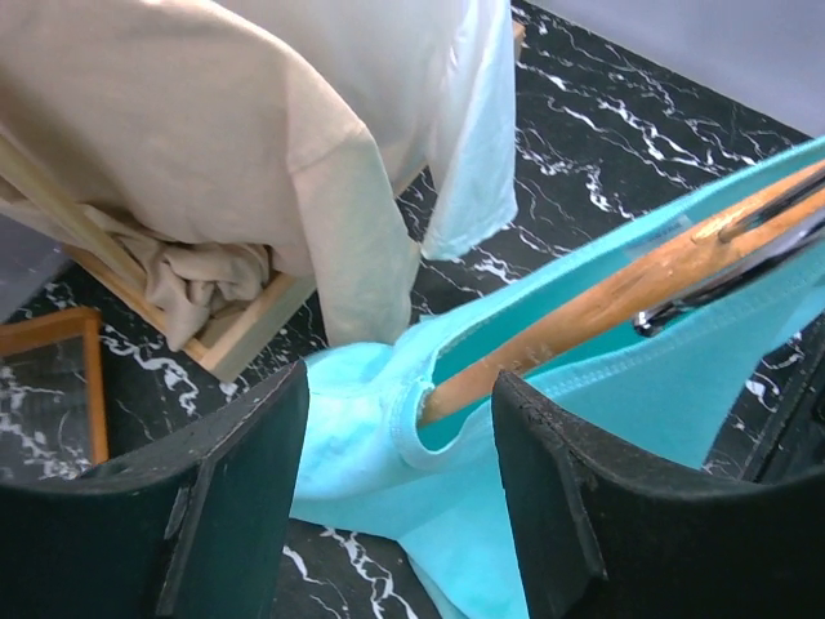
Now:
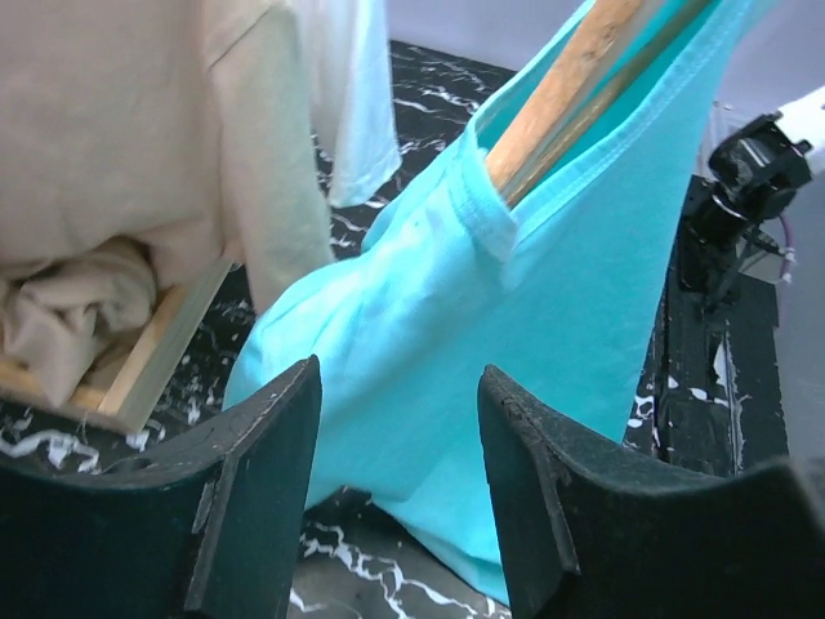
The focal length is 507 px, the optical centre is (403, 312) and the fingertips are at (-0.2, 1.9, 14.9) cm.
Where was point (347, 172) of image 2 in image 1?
[439, 233]
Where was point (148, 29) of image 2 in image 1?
[250, 130]
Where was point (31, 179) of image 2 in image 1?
[168, 198]
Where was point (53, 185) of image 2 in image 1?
[183, 205]
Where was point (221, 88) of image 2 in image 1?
[298, 191]
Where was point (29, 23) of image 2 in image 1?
[163, 113]
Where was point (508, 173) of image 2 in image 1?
[443, 413]
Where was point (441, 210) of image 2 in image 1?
[389, 408]
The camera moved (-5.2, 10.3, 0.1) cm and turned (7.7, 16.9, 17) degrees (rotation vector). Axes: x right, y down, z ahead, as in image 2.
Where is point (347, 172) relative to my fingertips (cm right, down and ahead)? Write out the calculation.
Match in image 1: (439, 233)
Lens distortion: small
Without the rotation = (439, 233) rotated by (-7.7, -16.9, -17) degrees = (275, 315)
Parallax in y = 315 - 172 = 143 px
Pixels from centre = 315 - 312 = 3 px
Depth = (focal length * move down - pixels from centre * move ahead) / parallax = (507 * 10.3 - 3 * 0.1) / 143 = (5222.1 - 0.3) / 143 = 5221.8 / 143 = 36.5 cm
Right of the camera = (x - centre x) * depth / focal length = (347 - 403) * 36.5 / 507 = -4.0 cm
Down from the camera = (y - centre y) * depth / focal length = (172 - 312) * 36.5 / 507 = -10.1 cm
Offset = (right, down, depth) - fingertips = (-4.0, -10.1, 36.5) - (-0.2, 1.9, 14.9) = (-3.8, -12.0, 21.6) cm
Between the fingers? no
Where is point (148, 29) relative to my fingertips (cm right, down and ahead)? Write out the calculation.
Match in image 1: (250, 130)
Lens distortion: small
Without the rotation = (250, 130) rotated by (-7.7, -16.9, -17) degrees = (31, 263)
Parallax in y = 263 - 29 = 234 px
Pixels from centre = 263 - 312 = -49 px
Depth = (focal length * move down - pixels from centre * move ahead) / parallax = (507 * 10.3 - (-49) * 0.1) / 234 = (5222.1 - (-4.9)) / 234 = 5227 / 234 = 22.3 cm
Right of the camera ≈ -11.4 cm
Down from the camera ≈ -12.7 cm
Offset = (right, down, depth) - fingertips = (-11.4, -12.7, 22.3) - (-0.2, 1.9, 14.9) = (-11.2, -14.6, 7.4) cm
Between the fingers? no
